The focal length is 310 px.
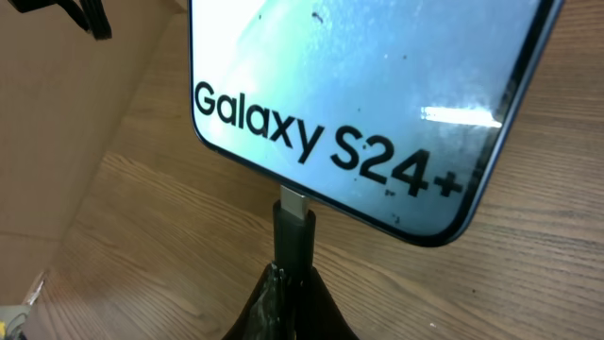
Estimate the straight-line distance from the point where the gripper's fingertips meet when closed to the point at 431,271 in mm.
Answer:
281

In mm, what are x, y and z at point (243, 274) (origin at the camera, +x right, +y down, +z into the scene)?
(-80, 151, 437)

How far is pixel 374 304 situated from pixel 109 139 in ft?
2.335

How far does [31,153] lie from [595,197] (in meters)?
0.903

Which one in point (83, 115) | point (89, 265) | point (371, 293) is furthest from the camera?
point (83, 115)

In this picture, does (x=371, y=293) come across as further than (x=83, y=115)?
No

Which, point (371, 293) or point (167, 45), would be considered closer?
point (371, 293)

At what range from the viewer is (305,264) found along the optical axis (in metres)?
0.086

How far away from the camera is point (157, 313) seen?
1.619 feet

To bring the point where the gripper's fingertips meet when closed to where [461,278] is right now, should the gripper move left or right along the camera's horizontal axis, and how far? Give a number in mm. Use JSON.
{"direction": "right", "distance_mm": 167}

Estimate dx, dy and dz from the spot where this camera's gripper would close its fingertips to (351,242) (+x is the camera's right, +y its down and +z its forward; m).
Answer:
(0.065, 0.056, 0.282)

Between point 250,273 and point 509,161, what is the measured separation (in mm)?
348

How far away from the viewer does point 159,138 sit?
0.637 metres

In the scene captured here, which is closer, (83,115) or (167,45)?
(83,115)

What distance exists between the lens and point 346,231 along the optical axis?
384mm

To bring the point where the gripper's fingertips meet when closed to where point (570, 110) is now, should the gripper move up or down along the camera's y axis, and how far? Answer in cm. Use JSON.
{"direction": "up", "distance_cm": 9.4}

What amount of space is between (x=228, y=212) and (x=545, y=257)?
0.396m

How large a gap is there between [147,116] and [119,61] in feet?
0.527

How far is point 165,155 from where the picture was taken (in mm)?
610

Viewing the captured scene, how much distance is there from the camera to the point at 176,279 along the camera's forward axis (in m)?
0.496

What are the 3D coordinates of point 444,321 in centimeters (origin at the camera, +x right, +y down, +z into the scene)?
(14.7, 15.4, 30.7)

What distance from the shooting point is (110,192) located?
669mm

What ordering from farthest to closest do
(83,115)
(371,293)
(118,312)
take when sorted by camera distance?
(83,115) > (118,312) > (371,293)

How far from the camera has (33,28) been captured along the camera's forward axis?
58.4 centimetres

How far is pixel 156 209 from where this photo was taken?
1.883ft

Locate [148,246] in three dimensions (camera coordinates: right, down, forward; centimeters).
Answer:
(-27.3, 14.0, 55.3)

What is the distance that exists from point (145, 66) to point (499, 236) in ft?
2.661
